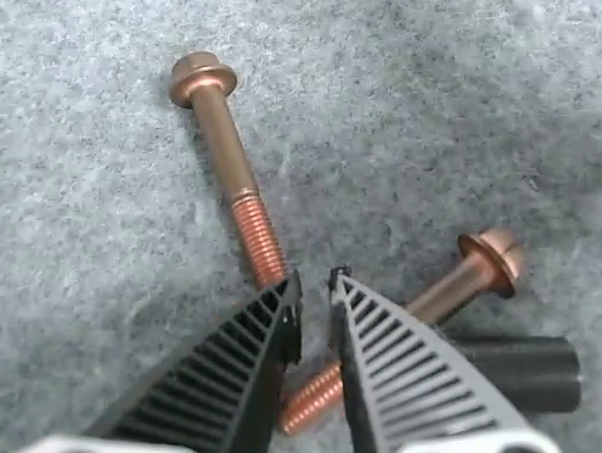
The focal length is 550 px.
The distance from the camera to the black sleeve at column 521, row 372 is 12.9 cm.
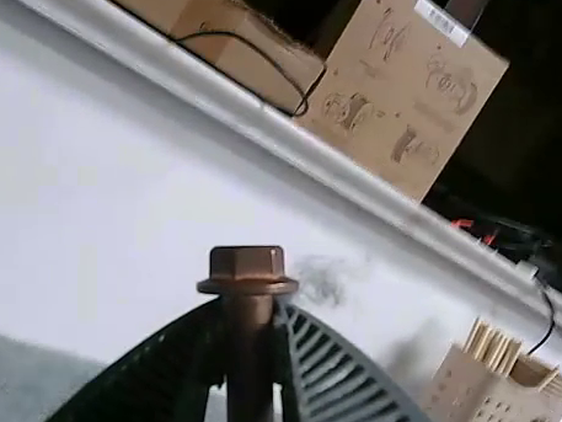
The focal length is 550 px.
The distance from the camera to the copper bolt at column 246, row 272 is 10.9 cm.
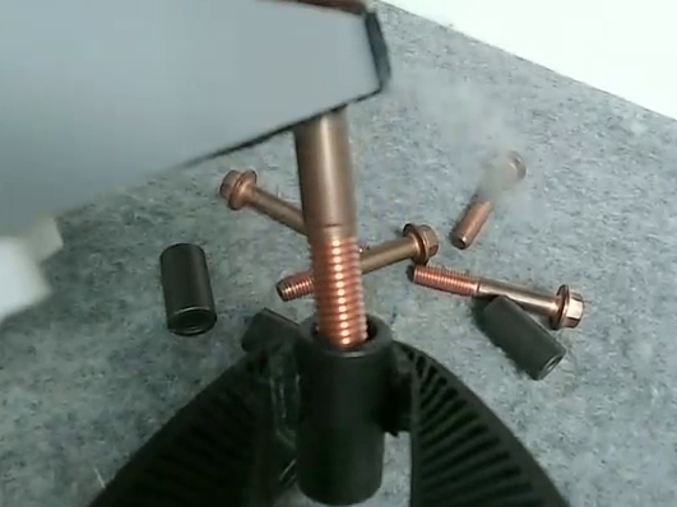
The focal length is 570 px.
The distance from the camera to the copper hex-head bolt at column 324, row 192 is 10.9 cm.
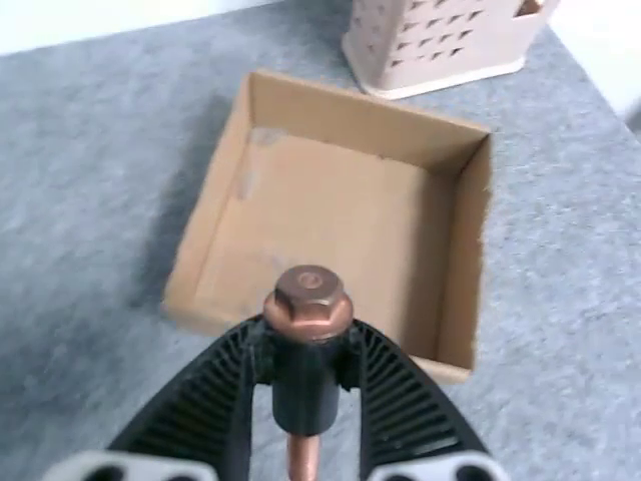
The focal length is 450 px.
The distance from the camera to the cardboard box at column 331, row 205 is 30.5 cm.
